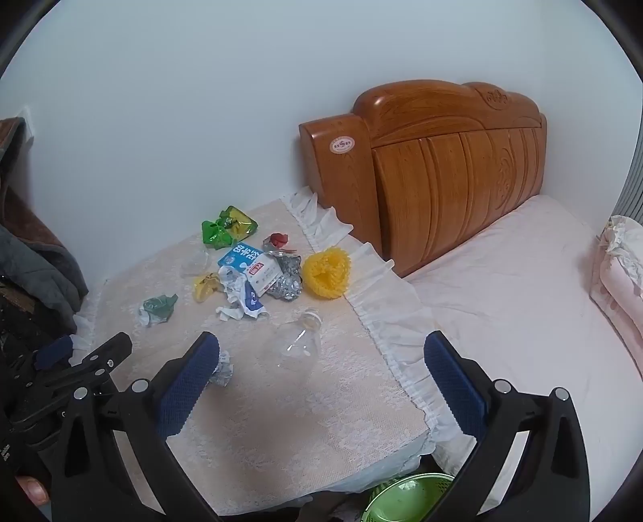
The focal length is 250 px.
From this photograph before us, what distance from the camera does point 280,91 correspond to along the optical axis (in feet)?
1.44

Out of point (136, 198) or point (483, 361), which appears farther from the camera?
point (483, 361)

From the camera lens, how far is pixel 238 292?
356 mm

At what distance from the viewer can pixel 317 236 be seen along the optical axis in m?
0.49

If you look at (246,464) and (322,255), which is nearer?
(246,464)

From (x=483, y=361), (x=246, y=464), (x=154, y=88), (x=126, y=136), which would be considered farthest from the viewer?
(x=483, y=361)

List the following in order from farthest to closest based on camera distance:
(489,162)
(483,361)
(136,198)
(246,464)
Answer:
(489,162) > (483,361) > (136,198) > (246,464)

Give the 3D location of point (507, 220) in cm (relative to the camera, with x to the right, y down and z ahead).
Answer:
(87.7, -20.6, 90.9)

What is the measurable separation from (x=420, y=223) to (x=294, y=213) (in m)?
0.34

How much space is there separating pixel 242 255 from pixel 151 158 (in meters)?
0.31

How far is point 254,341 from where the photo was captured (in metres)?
0.36

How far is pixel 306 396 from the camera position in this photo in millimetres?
289

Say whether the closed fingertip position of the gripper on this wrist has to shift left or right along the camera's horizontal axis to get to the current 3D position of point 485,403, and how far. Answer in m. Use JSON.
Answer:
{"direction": "right", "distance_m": 0.049}

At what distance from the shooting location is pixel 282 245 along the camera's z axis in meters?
0.48

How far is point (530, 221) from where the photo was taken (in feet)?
2.92

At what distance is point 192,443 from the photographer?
0.24 metres

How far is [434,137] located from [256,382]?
695mm

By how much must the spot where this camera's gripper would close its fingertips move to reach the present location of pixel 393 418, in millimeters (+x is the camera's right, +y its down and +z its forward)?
(88, 152, 123)

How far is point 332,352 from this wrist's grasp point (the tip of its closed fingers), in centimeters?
21.8

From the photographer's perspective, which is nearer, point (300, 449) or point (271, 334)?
point (300, 449)

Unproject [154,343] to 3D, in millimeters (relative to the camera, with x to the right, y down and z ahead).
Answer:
(-307, 147, 365)

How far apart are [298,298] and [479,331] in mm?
563

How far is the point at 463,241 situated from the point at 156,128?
1029 mm

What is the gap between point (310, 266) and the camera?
0.38 m

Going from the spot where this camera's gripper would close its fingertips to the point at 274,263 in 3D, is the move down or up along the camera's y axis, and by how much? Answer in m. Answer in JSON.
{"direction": "up", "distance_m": 0.038}

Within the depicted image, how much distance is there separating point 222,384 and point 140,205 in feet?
1.45

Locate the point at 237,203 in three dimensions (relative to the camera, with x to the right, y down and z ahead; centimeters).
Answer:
(-20.5, -15.1, 57.7)
